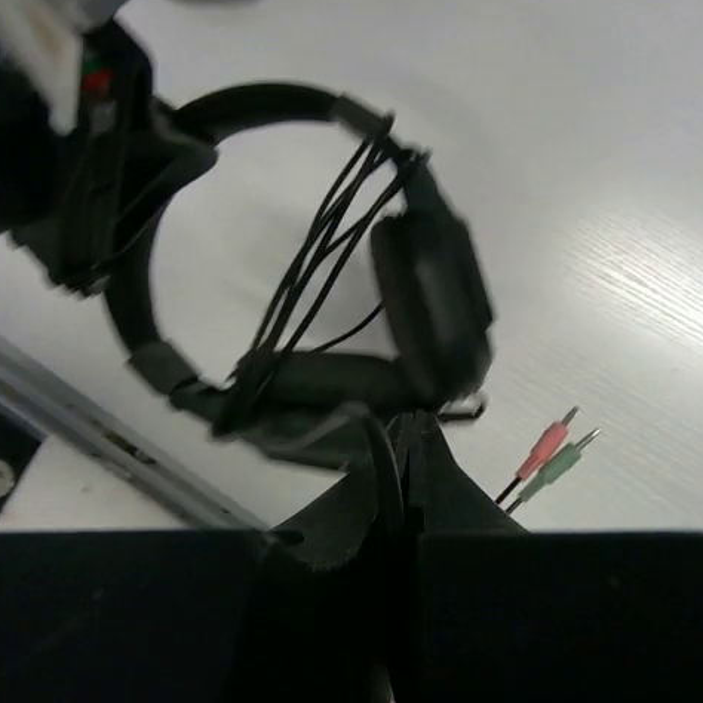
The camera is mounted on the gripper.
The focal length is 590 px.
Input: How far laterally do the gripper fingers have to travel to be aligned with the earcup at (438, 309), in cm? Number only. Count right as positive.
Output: 0.7
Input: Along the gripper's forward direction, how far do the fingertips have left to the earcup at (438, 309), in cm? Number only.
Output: 8.5
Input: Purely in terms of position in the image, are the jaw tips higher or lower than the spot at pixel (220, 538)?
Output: higher
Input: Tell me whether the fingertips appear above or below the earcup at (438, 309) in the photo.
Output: below
